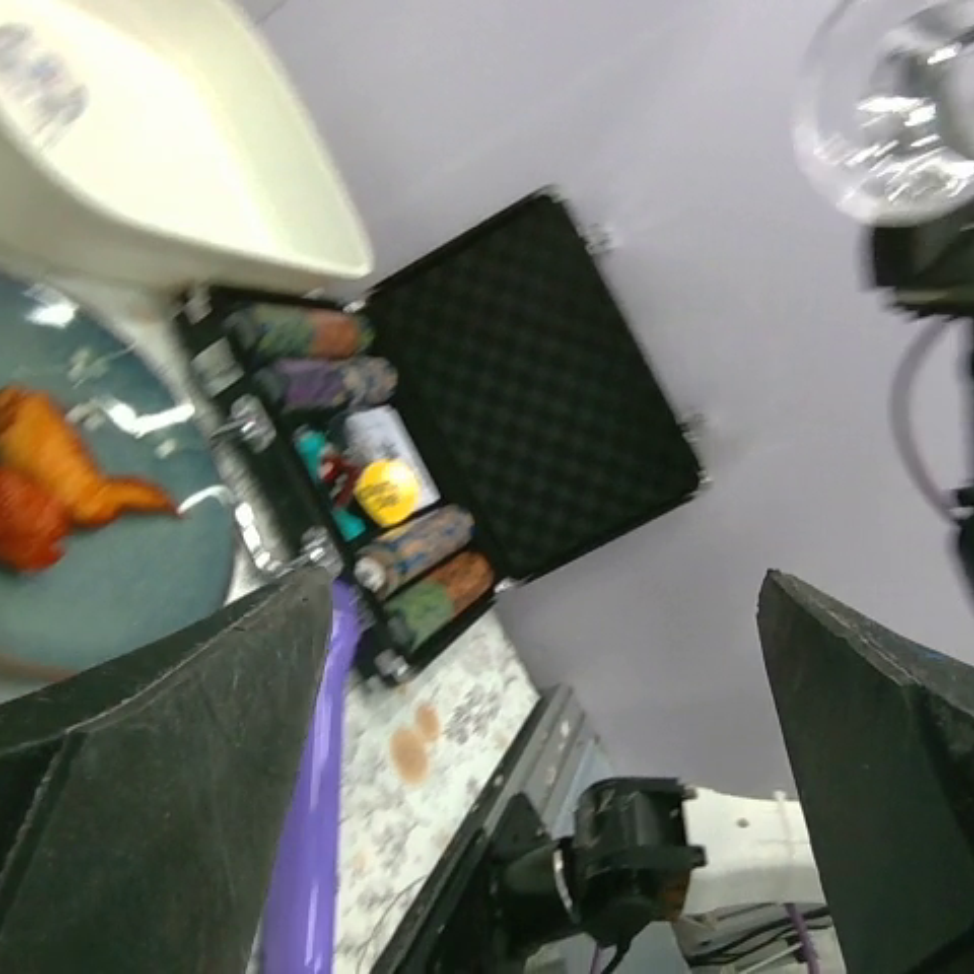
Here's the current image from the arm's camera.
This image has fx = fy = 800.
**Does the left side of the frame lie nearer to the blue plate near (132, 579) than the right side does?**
yes

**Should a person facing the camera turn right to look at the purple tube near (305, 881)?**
yes

